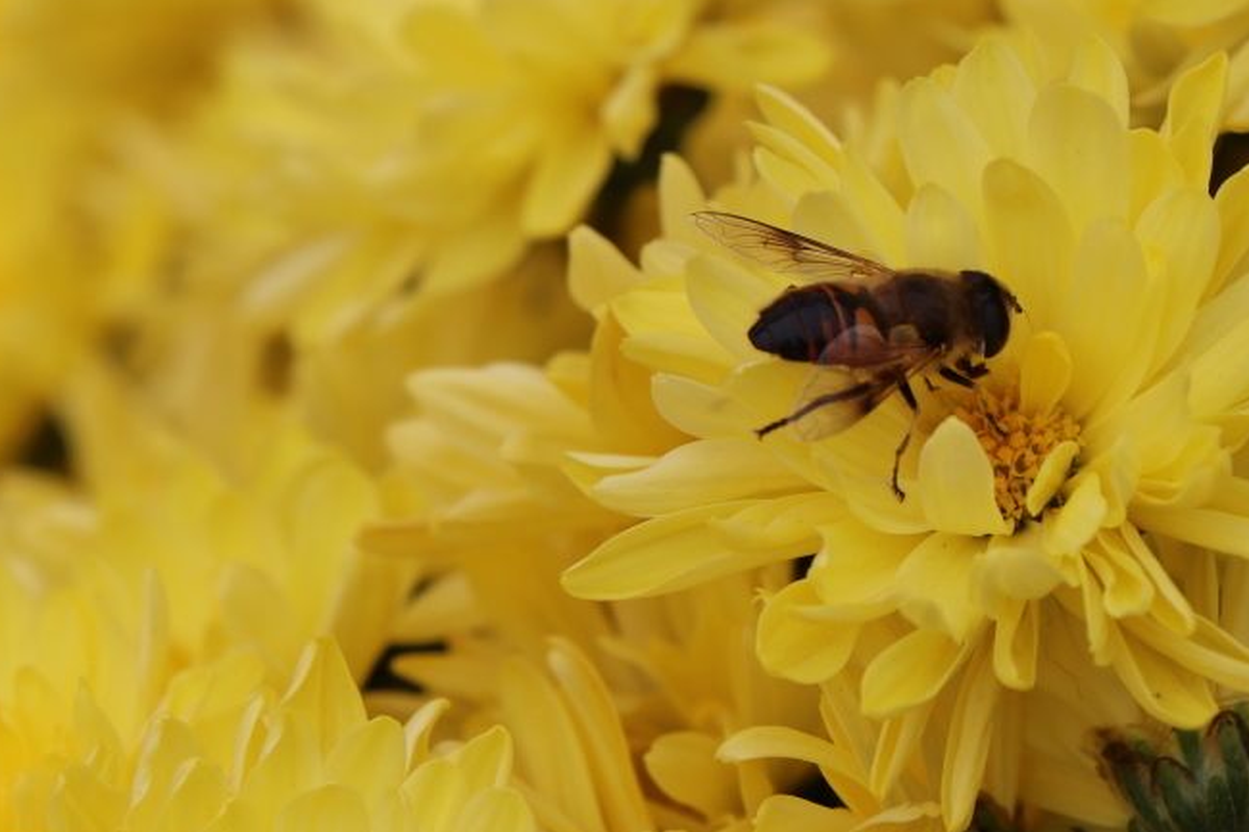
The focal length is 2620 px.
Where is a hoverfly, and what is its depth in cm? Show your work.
Pixel: (863, 327)
Endpoints: (694, 220), (984, 366)
Size in pixels = √((984 - 694)² + (366 - 220)²) = 325 px
True size ≈ 1.6 cm
Depth = focal length · true size / size in pixels = 2620 · 1.6 / 325 = 12.9 cm
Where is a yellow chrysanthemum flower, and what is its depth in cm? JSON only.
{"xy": [1067, 402], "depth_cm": 13.3}
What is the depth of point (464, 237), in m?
0.18
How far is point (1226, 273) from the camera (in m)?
0.13
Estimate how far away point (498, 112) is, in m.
0.17
